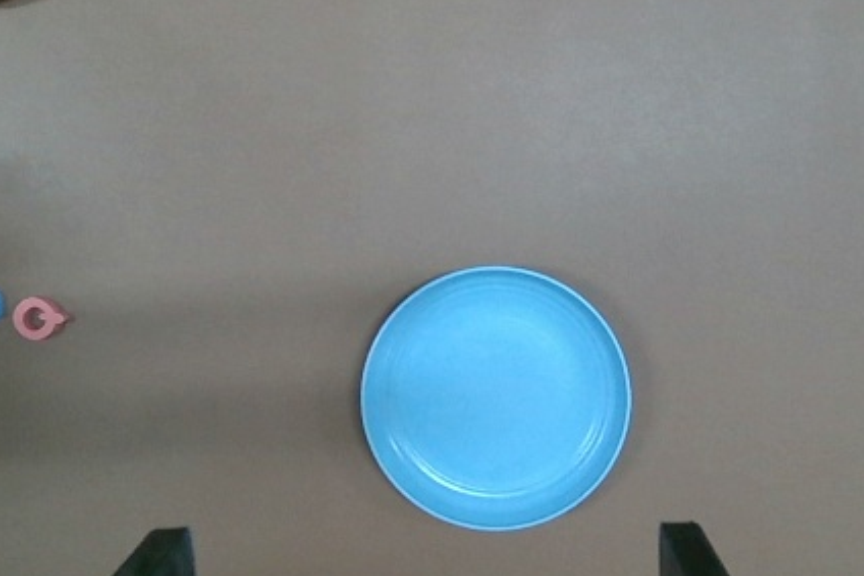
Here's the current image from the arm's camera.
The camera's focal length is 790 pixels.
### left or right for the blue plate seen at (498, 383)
That's right.

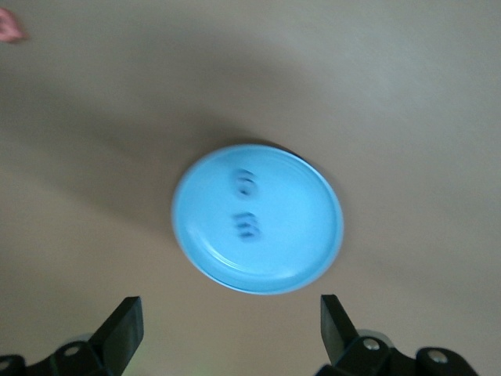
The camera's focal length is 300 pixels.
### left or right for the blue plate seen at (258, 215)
That's right.

